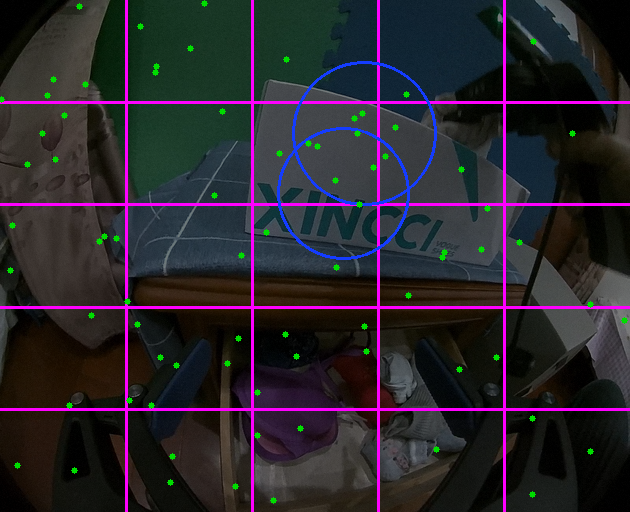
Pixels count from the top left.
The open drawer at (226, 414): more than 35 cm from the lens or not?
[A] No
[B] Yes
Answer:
A
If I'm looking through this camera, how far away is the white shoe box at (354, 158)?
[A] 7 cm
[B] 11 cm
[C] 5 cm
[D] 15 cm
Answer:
D
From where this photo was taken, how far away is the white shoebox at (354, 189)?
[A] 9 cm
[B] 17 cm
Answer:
B
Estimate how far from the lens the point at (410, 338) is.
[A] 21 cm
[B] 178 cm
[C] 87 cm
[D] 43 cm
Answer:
D
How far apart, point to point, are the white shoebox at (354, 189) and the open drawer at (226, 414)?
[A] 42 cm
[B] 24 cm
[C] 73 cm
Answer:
B
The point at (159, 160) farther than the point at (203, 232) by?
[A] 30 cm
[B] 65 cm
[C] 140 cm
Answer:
A
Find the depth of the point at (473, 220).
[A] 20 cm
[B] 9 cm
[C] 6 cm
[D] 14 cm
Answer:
A
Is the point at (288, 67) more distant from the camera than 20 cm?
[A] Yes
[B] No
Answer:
A
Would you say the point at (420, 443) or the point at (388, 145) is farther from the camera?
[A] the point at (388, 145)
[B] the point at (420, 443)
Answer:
B
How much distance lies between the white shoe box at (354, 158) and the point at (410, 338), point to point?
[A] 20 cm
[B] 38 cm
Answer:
B
